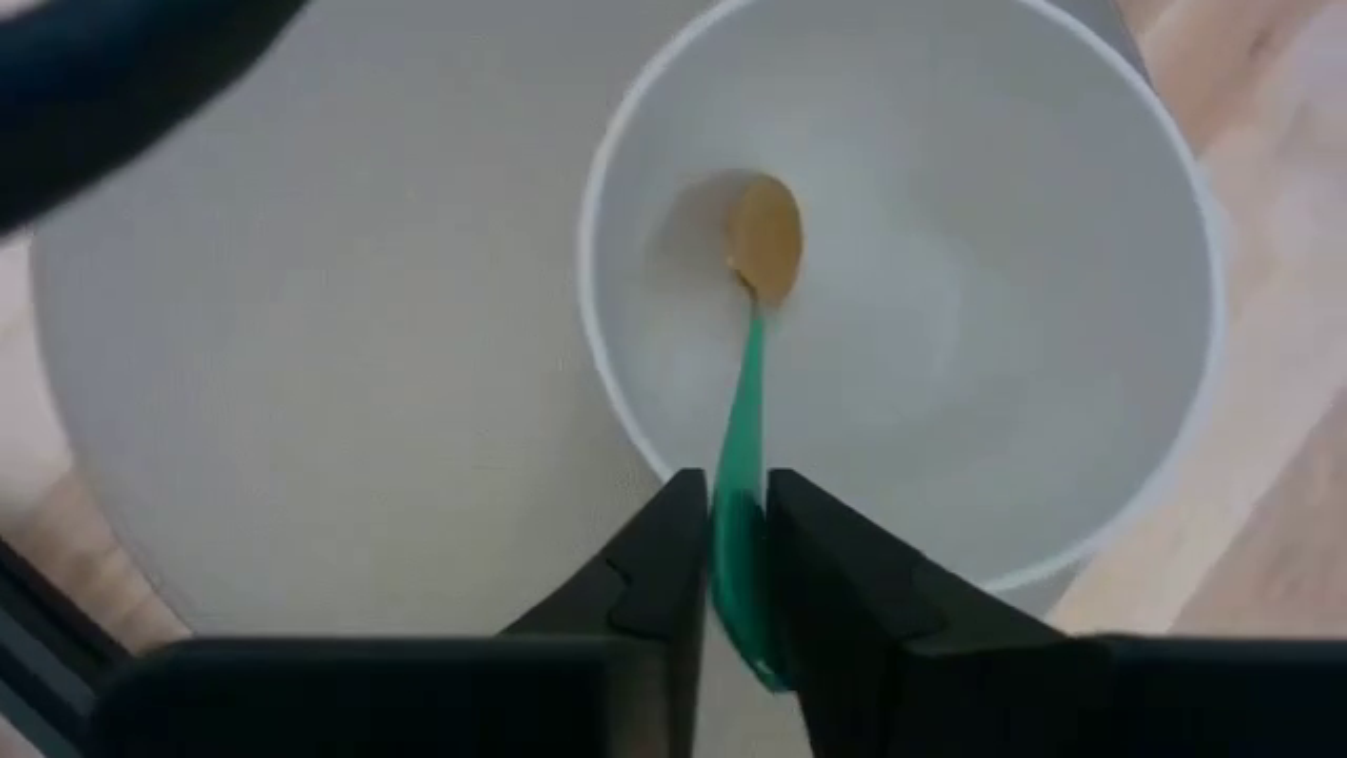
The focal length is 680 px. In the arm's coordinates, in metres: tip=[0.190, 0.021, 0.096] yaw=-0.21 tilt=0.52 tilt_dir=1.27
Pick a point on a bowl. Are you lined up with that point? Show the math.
Bowl: pixel (1095, 316)
Where the gripper would land: (694, 504)
Offset right in the picture ≈ 0.110 m
Offset up in the picture ≈ 0.051 m
Picture right, in the arm's axes = (cos(yaw), sin(yaw)) = (cos(-0.21), sin(-0.21)) = (0.978, -0.208)
Picture up, in the arm's axes = (-sin(yaw), cos(yaw)) = (0.208, 0.978)
Move = offset right · picture right + offset up · picture up = 0.110 · (0.978, -0.208) + 0.051 · (0.208, 0.978) = (0.118, 0.027) m
New position = tip + move = (0.190, 0.021) + (0.118, 0.027) = (0.308, 0.048) m
Distance to move = √(0.118² + 0.027²) = 0.121 m
Lined up (within 0.02 m)? 0.121 ≥ 0.02, so no
